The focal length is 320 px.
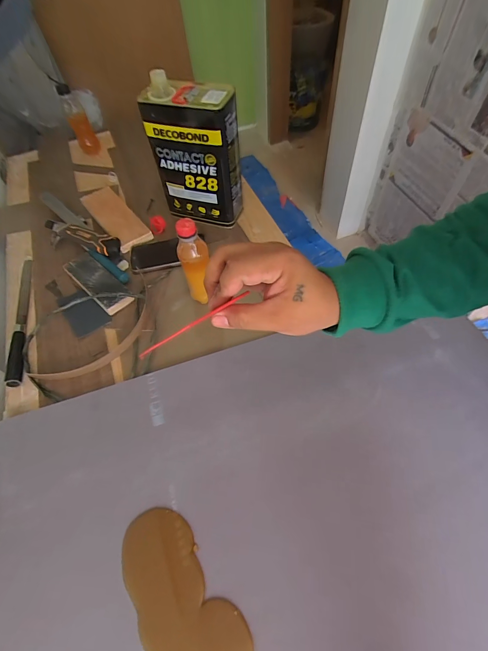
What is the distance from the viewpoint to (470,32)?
77.3 centimetres

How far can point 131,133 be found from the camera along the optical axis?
97.8 cm

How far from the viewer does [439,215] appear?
1040mm

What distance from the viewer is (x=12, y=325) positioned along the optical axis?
23.88 inches

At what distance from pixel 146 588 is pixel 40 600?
129 millimetres

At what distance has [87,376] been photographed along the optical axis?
55.8cm

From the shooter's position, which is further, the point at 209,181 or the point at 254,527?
the point at 209,181

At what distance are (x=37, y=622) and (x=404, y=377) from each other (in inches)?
23.27

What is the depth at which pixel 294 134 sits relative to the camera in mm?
2187

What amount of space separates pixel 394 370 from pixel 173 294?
432 millimetres

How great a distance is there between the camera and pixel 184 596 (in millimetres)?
373

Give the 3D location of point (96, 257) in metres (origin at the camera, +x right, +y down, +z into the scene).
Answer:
(-0.317, -0.145, 0.690)

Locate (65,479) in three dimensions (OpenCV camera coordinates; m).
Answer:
(-0.257, 0.222, 0.453)

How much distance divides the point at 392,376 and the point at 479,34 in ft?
2.92

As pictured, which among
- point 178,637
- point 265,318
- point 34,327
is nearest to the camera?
point 265,318

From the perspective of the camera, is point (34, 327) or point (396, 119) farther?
point (396, 119)

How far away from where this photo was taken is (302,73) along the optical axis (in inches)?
72.43

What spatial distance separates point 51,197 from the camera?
2.618ft

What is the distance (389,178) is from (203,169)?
2.980ft

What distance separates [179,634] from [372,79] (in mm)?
1439

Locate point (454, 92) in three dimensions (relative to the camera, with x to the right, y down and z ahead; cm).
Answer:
(57.2, -63.2, 87.6)

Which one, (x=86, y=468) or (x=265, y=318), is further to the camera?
(x=86, y=468)

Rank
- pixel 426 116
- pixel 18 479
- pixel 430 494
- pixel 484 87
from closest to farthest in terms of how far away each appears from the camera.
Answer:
pixel 430 494, pixel 18 479, pixel 484 87, pixel 426 116
